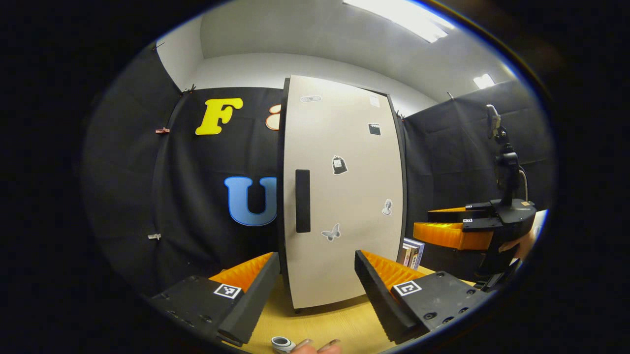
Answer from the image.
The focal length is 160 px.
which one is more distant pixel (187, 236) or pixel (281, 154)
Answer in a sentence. Pixel (187, 236), it's more distant.
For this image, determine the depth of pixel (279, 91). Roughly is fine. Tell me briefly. Somewhere near 37 inches.
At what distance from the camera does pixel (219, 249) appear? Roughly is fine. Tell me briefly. About 27 inches.
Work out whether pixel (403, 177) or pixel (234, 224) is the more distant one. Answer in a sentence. Pixel (234, 224) is the more distant one.
